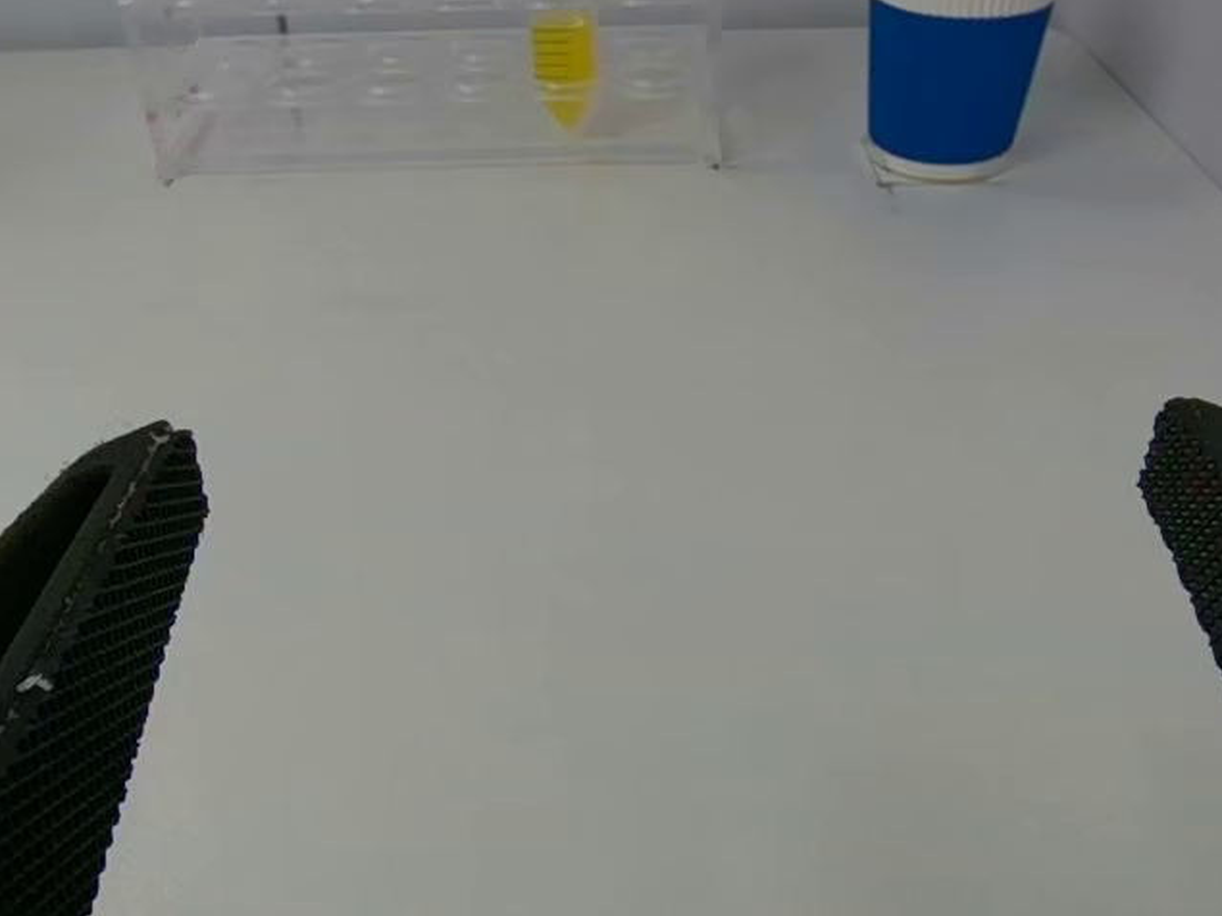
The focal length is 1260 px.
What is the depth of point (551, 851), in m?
0.252
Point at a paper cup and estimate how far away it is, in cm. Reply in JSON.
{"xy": [957, 8], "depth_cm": 45.3}
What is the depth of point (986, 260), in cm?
44.6
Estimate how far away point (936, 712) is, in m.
0.279
